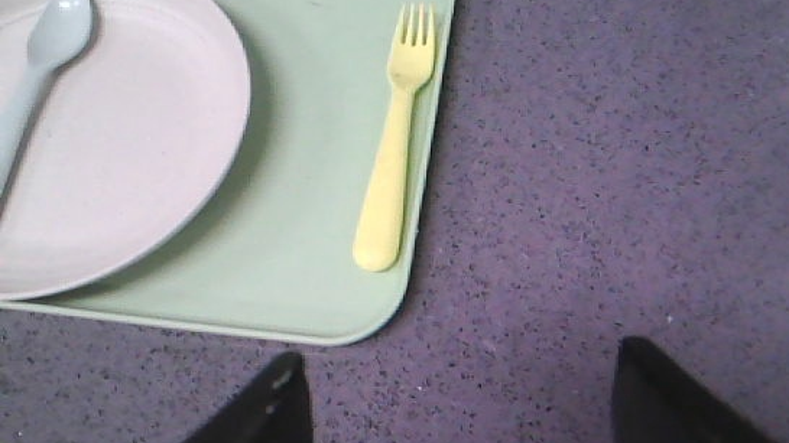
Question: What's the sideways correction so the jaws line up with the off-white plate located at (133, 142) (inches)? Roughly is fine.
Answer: 7 inches to the left

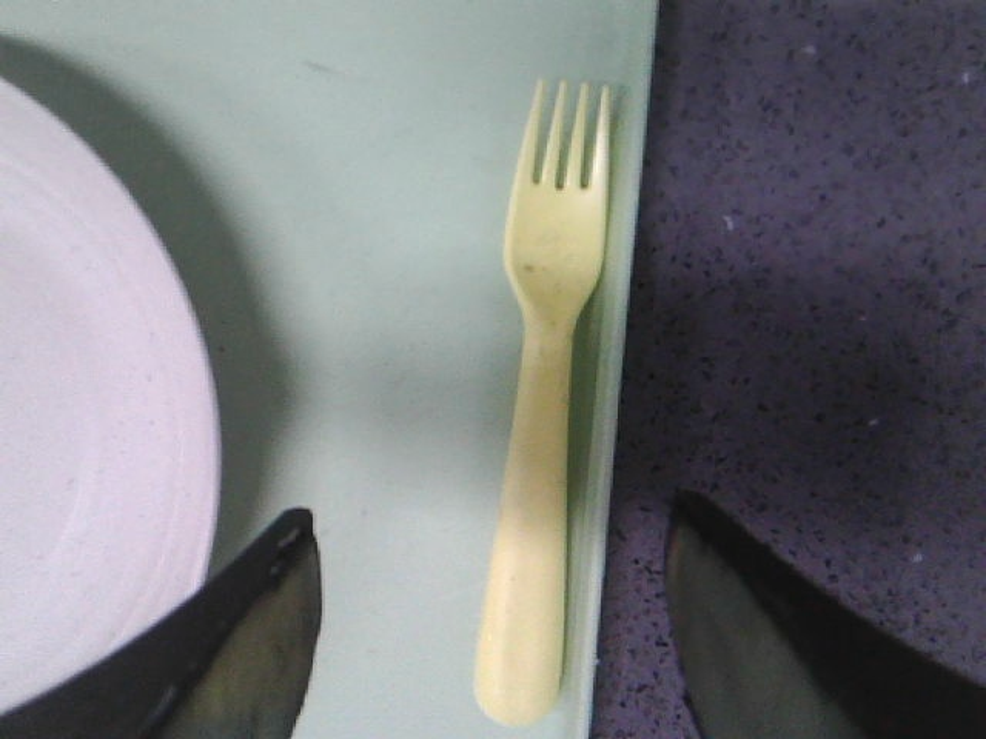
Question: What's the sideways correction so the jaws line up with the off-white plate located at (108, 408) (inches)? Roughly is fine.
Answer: 4 inches to the left

